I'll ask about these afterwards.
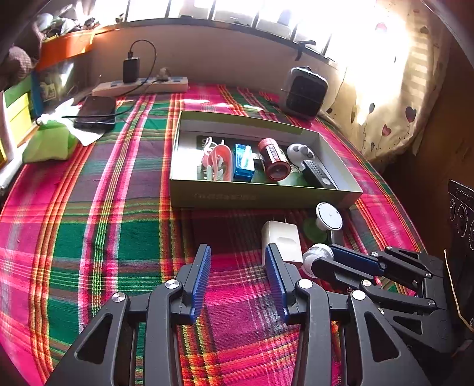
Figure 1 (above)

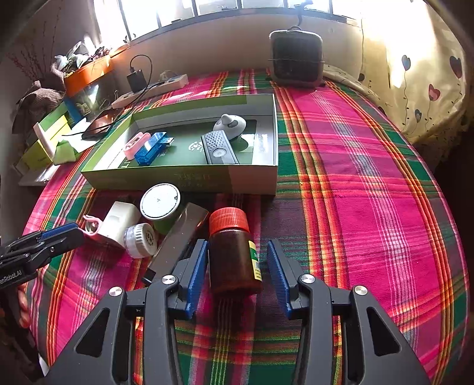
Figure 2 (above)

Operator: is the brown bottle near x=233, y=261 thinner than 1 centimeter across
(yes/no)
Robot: no
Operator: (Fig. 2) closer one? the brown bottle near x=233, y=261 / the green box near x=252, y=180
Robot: the brown bottle
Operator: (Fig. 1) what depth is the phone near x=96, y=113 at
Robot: 21.6 centimeters
